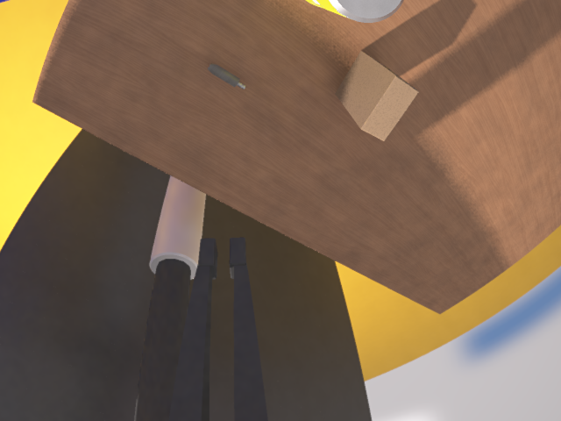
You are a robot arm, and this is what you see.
Query: Could you figure out which of the spot at (381, 300) and the box @ (374, 96) is farther away?
Result: The spot at (381, 300) is farther.
Query: Is it the plug @ (225, 75) or the spot at (260, 256) that's farther from the camera?
Result: It's the spot at (260, 256).
Query: distance camera the spot at (52, 189)
No need to be exact.
Result: 0.59 metres or so.
Query: I need the depth offset of the spot at (238, 148) relative to the spot at (382, 85), please. No need to be exact.
Result: It's 0.12 metres farther away.
Query: Could you tell me how far apart the plug @ (225, 75) and the box @ (374, 96) really are? No need to be exact.
Result: It comes to 0.16 metres.
Query: Can you tell how far the spot at (281, 217) is from the camera? No need to be exact.
Result: It's about 0.48 metres away.
Query: Straight-line distance, the spot at (281, 217) to the spot at (382, 85)? No need to be exact.
Result: About 0.27 metres, straight-line.
